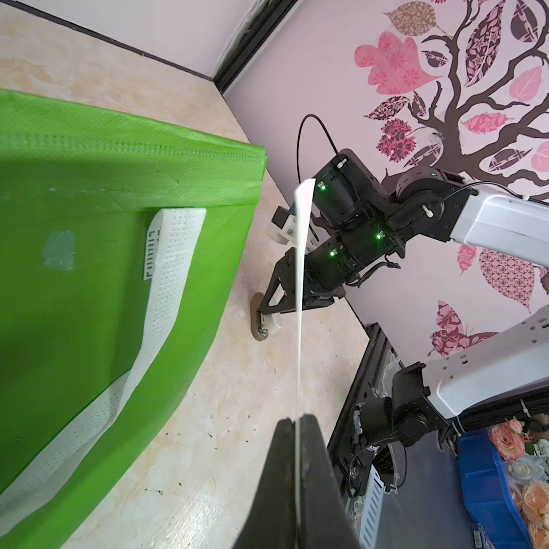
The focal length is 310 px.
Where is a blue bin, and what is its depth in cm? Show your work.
Location: (492, 509)
Opposite edges: (464, 503), (508, 487)
Size in pixels = √((508 − 464)² + (503 − 487)²) = 47 px
True size ≈ 10.1 cm
Distance from the camera = focal length × true size / size in pixels = 310 × 10.1 / 47 = 66.6 cm
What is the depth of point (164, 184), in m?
0.134
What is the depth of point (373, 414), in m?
0.505
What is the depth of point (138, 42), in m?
0.592
